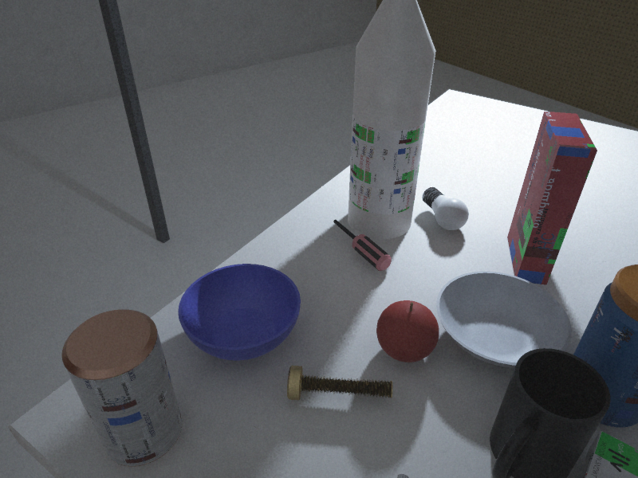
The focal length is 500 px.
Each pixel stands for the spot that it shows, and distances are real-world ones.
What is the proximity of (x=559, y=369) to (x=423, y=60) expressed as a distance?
33.0cm

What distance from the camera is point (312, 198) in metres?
0.737

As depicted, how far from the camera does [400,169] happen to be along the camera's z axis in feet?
1.960

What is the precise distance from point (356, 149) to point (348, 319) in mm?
206

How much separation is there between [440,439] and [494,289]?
194mm

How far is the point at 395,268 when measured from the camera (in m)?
0.611

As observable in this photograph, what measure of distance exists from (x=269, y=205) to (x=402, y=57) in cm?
187.2

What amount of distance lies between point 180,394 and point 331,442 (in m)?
0.148

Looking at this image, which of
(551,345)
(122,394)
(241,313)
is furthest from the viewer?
(241,313)

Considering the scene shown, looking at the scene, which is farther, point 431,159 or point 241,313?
point 431,159

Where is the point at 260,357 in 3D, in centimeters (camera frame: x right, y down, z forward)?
(-5.9, 11.9, 50.2)

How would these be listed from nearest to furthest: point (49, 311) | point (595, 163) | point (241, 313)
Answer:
1. point (241, 313)
2. point (595, 163)
3. point (49, 311)

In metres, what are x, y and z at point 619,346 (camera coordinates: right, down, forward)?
(0.236, 0.085, 0.391)

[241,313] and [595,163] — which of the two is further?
[595,163]

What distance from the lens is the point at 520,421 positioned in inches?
14.69

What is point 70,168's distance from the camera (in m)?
2.641

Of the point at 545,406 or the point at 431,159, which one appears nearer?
the point at 545,406

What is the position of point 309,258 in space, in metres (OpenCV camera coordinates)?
(-0.013, 0.025, 0.626)

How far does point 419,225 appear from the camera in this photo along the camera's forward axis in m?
0.683

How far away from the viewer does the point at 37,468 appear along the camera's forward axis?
4.397 feet

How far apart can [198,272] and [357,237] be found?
1.457m

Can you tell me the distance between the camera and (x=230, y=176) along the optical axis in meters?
2.581

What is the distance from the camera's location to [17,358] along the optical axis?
64.38 inches
